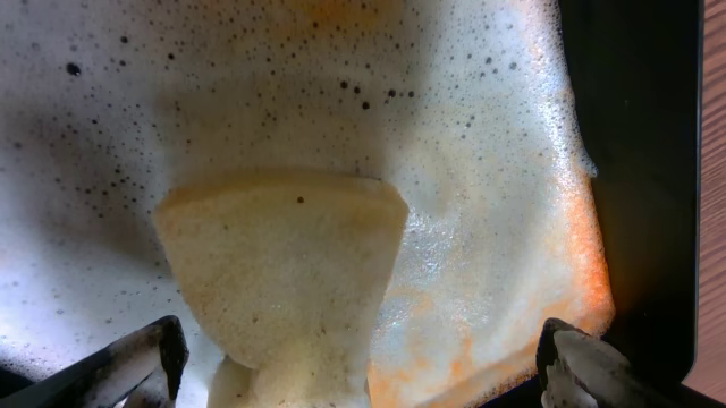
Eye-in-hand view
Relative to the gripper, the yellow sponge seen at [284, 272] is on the left.
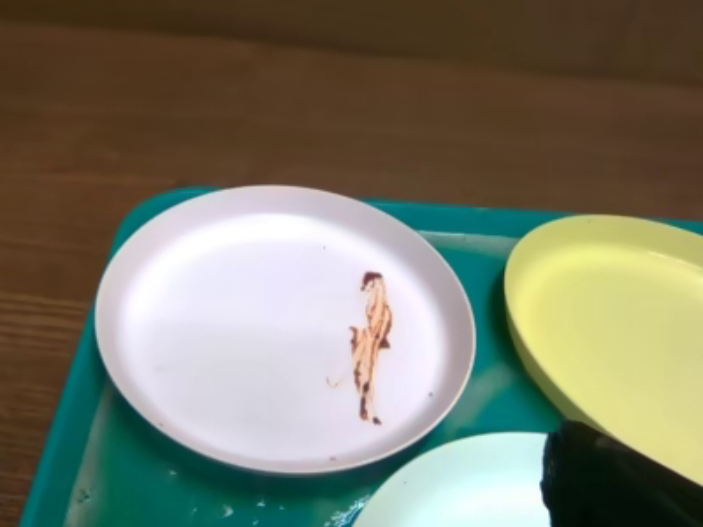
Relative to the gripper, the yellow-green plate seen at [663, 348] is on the right.
